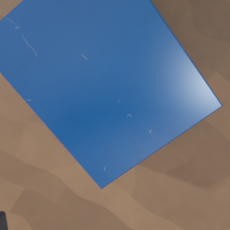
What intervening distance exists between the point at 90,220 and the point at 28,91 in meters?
0.136

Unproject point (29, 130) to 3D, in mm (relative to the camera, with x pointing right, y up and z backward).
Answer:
(-67, -12, -229)

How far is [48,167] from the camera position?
0.776 feet

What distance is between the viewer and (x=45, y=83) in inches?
6.33

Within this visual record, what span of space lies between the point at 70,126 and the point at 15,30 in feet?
0.190

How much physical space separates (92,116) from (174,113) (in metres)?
0.046

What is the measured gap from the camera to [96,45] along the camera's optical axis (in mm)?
154

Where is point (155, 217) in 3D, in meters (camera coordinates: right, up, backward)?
(0.034, -0.087, -0.242)

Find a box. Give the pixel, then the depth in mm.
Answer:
[99,69], 157 mm

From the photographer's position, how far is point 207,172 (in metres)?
0.228

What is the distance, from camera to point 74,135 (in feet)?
0.548

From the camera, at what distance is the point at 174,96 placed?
0.158 meters

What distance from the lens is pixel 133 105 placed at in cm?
16.0

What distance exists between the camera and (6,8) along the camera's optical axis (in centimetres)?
20.8
